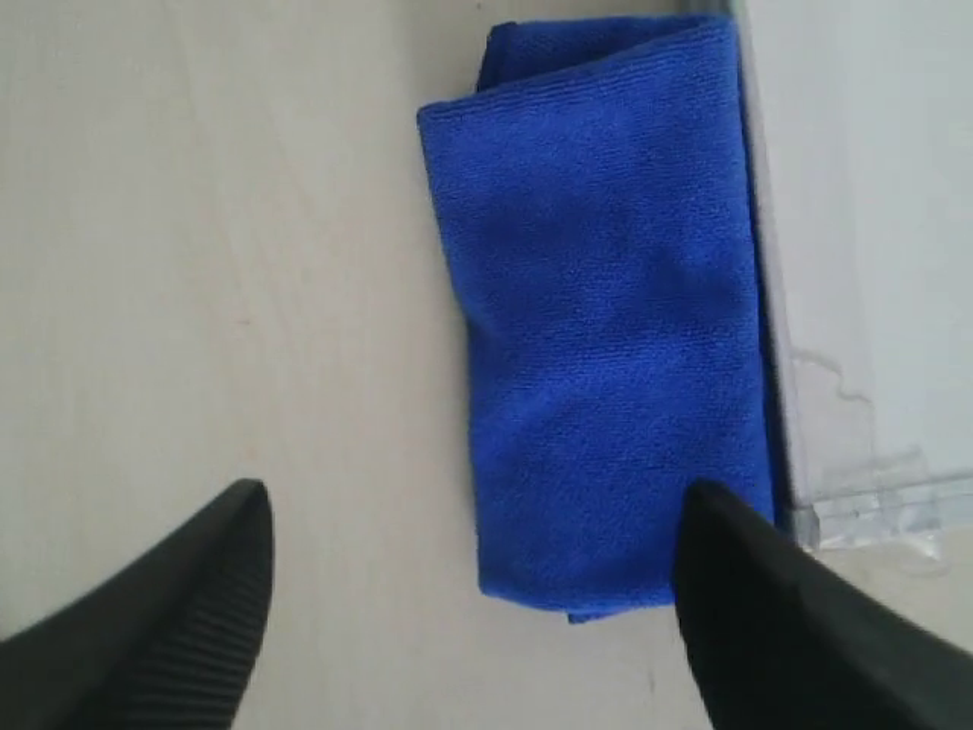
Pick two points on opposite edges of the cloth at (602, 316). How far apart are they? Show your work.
Real size ≈ 8.0 cm
Opposite edges: (467, 331), (760, 299)
Size in pixels = √((760 − 467)² + (331 − 299)²) = 295 px
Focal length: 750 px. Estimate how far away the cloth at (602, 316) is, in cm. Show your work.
Depth = focal length × real size / size in pixels = 750 × 8.0 / 295 = 20.3 cm
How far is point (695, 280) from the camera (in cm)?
19.9
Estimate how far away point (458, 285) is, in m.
0.212
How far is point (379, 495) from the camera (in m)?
0.233
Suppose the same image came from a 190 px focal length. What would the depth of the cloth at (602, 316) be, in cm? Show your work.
Depth = focal length × real size / size in pixels = 190 × 8.0 / 295 = 5.2 cm
